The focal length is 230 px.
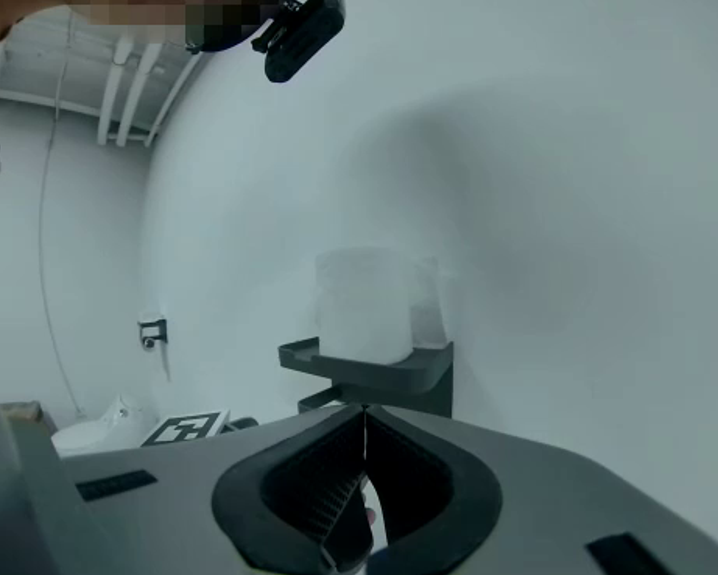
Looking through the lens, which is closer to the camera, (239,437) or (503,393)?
(239,437)

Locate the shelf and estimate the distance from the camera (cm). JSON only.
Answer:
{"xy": [374, 363], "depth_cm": 18.1}

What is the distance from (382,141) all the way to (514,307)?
0.824 ft

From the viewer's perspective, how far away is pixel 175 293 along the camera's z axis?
0.741 meters

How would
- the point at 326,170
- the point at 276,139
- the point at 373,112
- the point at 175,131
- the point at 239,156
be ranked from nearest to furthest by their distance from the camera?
the point at 373,112 → the point at 326,170 → the point at 276,139 → the point at 239,156 → the point at 175,131

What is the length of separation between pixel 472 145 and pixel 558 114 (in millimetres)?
98

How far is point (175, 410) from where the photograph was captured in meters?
0.854

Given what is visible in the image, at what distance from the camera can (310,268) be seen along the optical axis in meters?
0.340

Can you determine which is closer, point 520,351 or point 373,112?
point 520,351

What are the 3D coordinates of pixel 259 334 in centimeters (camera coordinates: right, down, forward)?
(-18.7, 8.7, 41.9)

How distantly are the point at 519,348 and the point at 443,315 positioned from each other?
3.24 inches

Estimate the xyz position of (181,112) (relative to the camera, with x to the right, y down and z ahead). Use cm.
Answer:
(-103.0, -99.2, 98.2)

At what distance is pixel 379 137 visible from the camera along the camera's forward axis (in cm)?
27.4

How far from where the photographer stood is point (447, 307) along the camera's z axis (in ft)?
0.758

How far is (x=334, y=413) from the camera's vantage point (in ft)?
0.318

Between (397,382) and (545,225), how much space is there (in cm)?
19.3

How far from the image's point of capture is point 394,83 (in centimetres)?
26.0

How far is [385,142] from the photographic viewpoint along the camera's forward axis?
269mm

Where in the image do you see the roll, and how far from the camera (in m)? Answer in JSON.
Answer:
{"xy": [368, 301], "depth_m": 0.201}
